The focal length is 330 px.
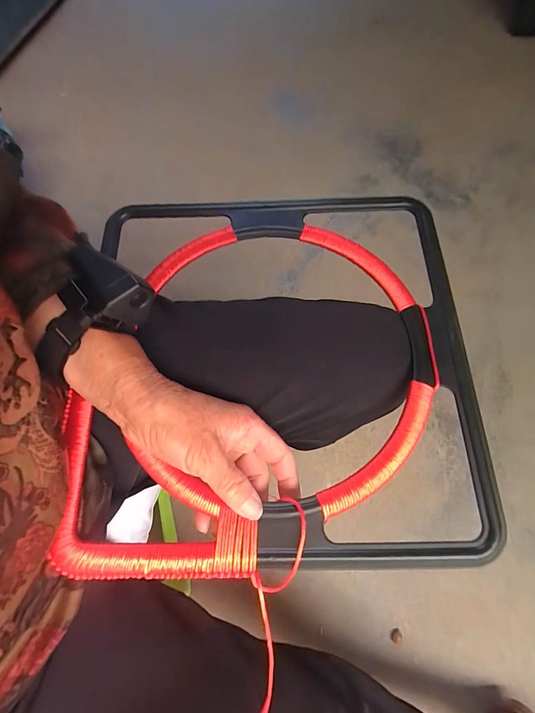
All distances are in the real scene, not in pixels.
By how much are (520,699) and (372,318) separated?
73.0 centimetres

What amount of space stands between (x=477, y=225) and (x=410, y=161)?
0.30 metres

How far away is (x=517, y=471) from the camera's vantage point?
68.7 centimetres

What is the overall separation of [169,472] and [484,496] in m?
0.23

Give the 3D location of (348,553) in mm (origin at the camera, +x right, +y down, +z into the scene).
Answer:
(58, 140, 234)

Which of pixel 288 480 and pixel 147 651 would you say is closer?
pixel 288 480

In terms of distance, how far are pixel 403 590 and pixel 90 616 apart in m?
0.56

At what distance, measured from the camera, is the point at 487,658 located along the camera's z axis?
1.853 ft

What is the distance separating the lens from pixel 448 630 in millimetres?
586

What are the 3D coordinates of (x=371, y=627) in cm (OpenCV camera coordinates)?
(18.6, 48.7, 59.1)

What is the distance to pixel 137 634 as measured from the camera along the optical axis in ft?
1.00

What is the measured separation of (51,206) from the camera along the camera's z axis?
288 millimetres

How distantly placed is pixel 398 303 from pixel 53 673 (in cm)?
41.9

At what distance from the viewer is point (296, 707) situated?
0.34 m

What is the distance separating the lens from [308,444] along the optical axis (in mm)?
356

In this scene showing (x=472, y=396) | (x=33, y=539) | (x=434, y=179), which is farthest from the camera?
(x=434, y=179)

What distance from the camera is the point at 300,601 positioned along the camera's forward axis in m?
0.59

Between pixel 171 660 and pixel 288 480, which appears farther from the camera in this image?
pixel 171 660

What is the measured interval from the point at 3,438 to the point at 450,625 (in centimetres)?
75.8

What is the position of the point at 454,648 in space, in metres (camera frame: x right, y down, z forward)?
(0.325, 0.508, 0.573)

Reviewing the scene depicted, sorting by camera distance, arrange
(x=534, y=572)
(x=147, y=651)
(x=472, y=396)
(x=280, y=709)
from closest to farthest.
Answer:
(x=472, y=396), (x=147, y=651), (x=280, y=709), (x=534, y=572)

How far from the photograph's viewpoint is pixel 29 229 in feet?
0.84

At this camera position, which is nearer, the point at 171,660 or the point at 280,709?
the point at 171,660
